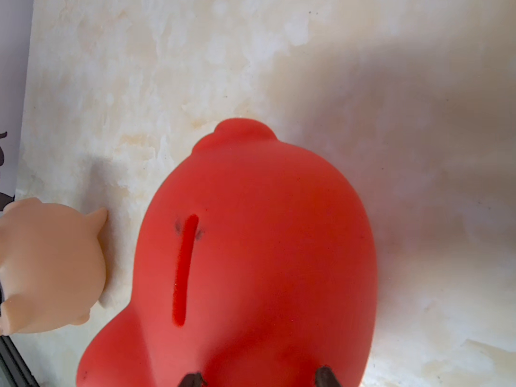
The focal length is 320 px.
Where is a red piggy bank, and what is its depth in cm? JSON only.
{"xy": [252, 307], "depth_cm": 9.2}
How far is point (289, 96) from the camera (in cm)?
20.5
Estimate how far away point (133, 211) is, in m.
0.32
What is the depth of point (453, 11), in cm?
14.9
